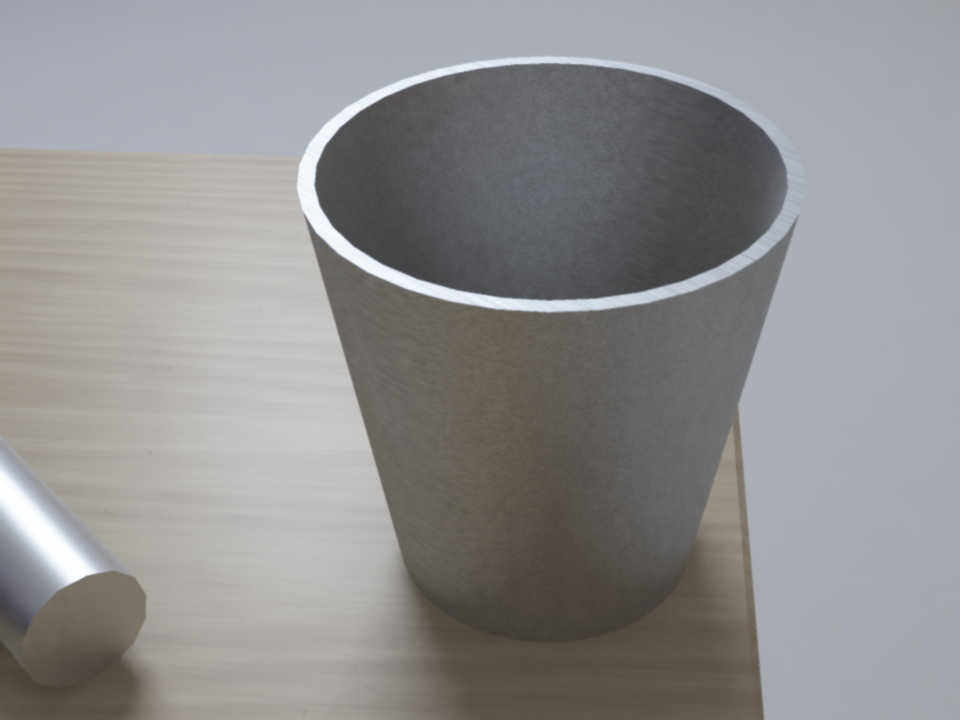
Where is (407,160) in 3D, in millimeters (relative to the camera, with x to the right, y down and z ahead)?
(-15, -41, 292)

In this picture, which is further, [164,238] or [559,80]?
[164,238]

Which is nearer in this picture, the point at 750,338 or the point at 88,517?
the point at 750,338

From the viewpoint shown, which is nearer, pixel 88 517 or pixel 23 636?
pixel 23 636

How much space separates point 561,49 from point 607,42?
89 mm

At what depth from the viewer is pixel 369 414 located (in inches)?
10.63

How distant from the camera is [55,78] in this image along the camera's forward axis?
8.330 ft

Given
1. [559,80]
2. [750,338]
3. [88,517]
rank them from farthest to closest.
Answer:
[88,517] > [559,80] > [750,338]

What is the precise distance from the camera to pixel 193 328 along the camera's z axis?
0.379 metres

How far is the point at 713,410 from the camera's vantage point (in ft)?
0.846

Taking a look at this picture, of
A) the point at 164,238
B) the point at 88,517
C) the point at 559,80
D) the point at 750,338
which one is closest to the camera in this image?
the point at 750,338

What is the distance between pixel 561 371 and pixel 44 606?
110 mm

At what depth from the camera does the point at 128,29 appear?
8.857 ft

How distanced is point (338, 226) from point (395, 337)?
0.135 feet

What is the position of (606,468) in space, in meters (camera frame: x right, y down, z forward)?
(0.022, 0.019, 0.252)

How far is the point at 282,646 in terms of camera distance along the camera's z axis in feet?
0.953

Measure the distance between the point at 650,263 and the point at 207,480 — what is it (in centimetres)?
11.4

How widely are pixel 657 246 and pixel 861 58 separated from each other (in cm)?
238.7

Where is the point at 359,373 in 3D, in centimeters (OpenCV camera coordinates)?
(-2.2, 0.2, 26.2)

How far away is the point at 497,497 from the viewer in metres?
0.259

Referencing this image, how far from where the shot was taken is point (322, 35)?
8.736 ft

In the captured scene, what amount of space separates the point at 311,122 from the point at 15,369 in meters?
2.069

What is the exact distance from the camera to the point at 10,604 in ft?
0.892
